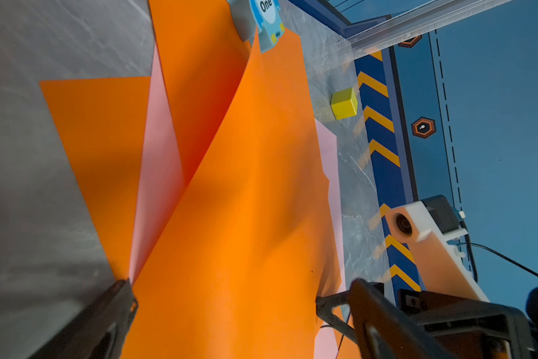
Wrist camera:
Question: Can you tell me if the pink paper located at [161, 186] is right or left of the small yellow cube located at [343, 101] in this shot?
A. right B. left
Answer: B. left

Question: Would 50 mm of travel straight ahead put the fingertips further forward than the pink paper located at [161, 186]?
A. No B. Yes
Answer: B. Yes

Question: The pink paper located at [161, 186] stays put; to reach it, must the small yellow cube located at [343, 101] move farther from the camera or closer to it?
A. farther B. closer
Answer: B. closer

